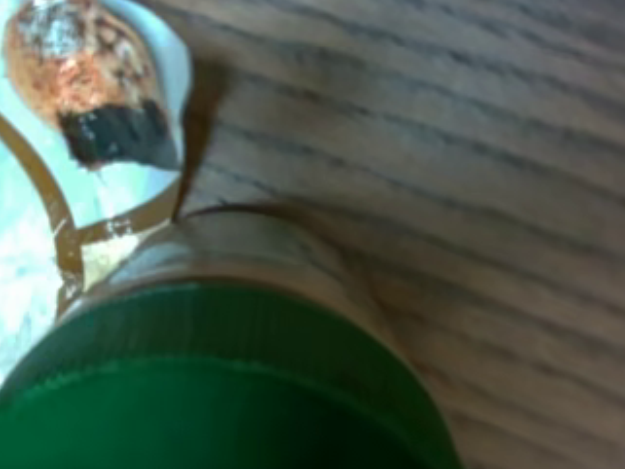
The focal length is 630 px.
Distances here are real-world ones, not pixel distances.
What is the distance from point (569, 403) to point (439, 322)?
0.035m

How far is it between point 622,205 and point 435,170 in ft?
0.129

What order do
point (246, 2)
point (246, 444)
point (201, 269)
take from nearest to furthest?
1. point (246, 444)
2. point (201, 269)
3. point (246, 2)

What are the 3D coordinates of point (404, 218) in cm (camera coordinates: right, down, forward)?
(1.9, -0.3, 14.3)

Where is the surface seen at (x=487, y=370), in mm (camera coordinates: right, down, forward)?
(39, 31, 150)

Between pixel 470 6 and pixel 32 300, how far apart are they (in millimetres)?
113

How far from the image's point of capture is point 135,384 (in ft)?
0.188

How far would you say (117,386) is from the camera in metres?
0.057

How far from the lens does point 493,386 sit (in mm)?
150

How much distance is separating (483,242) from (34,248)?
99mm

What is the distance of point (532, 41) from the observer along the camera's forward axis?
13.8cm

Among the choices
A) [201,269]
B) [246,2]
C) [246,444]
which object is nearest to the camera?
[246,444]

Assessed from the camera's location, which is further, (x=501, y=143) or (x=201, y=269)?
(x=501, y=143)

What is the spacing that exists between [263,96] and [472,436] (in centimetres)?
9.2

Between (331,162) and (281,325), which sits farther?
(331,162)

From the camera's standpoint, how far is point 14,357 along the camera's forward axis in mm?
138

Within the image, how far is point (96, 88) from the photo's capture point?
0.422ft

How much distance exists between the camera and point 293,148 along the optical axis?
0.460 feet

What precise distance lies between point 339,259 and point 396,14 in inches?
2.05

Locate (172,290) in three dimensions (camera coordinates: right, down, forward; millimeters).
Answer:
(-17, 7, 74)

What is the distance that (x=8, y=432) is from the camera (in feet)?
0.187

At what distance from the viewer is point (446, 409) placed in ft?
0.496
